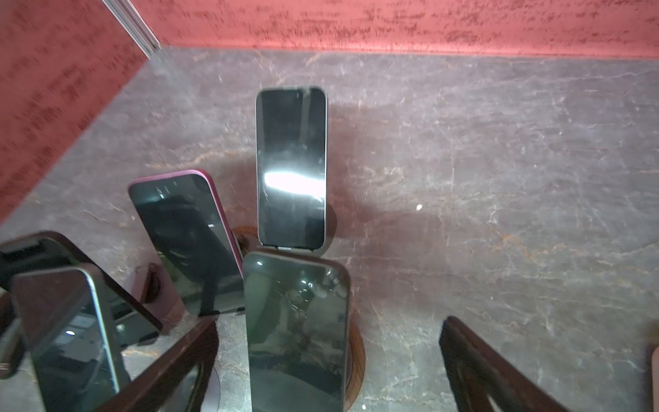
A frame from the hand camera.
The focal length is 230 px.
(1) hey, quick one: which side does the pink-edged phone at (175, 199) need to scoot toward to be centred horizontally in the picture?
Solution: right
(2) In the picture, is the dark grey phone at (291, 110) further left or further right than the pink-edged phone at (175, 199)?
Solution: right
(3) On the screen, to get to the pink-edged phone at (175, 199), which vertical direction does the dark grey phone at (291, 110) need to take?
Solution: down
